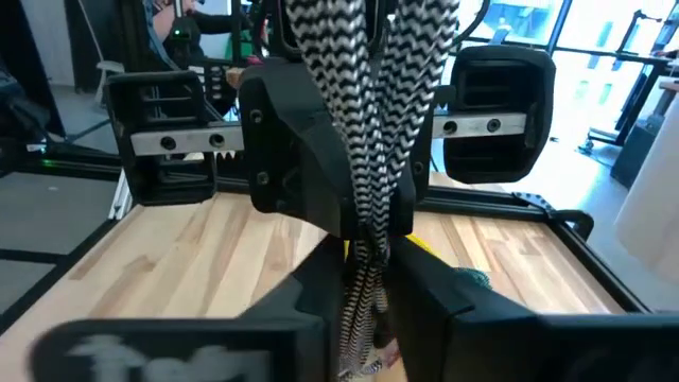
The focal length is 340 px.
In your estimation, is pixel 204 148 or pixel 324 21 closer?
pixel 324 21

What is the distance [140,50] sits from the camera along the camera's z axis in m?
0.515

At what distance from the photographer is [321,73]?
0.229 ft

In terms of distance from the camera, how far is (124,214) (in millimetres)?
537

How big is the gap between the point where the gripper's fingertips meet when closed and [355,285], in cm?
1.5

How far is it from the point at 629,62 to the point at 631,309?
4288 millimetres

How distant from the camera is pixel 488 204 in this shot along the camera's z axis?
65.0cm

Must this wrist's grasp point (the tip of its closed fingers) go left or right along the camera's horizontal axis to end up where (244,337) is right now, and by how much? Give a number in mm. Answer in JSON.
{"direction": "left", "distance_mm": 20}

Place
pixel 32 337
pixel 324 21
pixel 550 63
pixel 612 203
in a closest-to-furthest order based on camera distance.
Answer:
pixel 324 21 → pixel 550 63 → pixel 32 337 → pixel 612 203

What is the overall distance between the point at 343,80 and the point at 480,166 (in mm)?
121

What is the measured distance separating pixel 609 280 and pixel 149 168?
59.8 cm

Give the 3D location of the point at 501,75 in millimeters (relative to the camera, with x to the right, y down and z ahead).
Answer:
(73, -51, 154)

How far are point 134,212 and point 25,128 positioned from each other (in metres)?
0.268

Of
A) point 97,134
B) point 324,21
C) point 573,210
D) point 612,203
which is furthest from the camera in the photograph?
point 97,134

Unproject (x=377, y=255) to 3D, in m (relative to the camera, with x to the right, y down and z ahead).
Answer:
(0.011, 0.018, 0.094)

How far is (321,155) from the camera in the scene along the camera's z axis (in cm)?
9.5

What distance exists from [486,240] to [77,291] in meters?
0.579

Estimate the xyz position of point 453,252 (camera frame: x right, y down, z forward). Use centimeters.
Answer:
(18.0, 9.8, 53.6)

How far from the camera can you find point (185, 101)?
0.149 metres

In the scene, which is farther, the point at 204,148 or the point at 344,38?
the point at 204,148

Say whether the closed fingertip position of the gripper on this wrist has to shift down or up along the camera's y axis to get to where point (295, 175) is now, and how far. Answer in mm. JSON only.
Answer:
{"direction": "up", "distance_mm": 24}

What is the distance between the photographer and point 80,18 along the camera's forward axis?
10.851 feet

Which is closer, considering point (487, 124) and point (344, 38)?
point (344, 38)

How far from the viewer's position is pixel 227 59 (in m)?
1.663

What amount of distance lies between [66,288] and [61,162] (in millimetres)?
348

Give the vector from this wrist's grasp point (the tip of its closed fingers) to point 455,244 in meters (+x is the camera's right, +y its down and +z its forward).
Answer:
(0.179, 0.070, 0.444)

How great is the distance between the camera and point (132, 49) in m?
0.512
